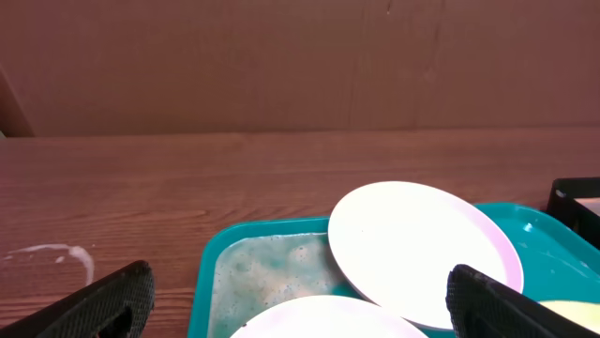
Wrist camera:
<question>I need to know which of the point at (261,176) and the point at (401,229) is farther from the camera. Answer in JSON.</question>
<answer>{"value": "point at (261,176)"}</answer>
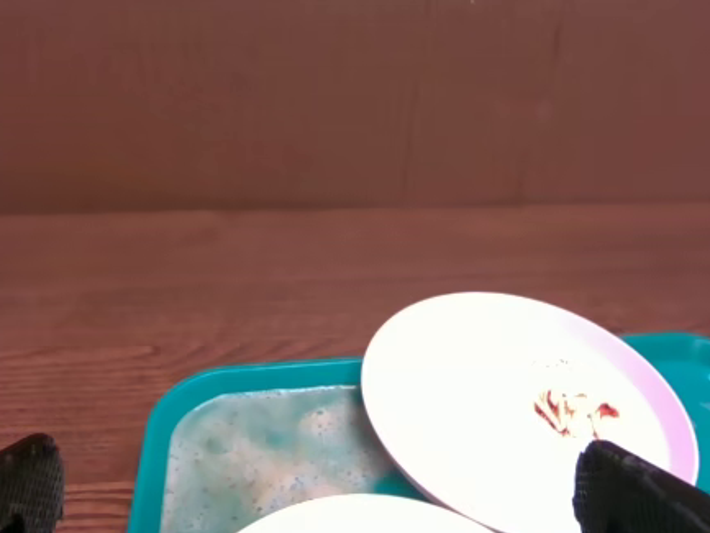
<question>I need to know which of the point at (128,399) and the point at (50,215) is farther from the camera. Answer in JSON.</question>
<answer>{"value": "point at (50,215)"}</answer>
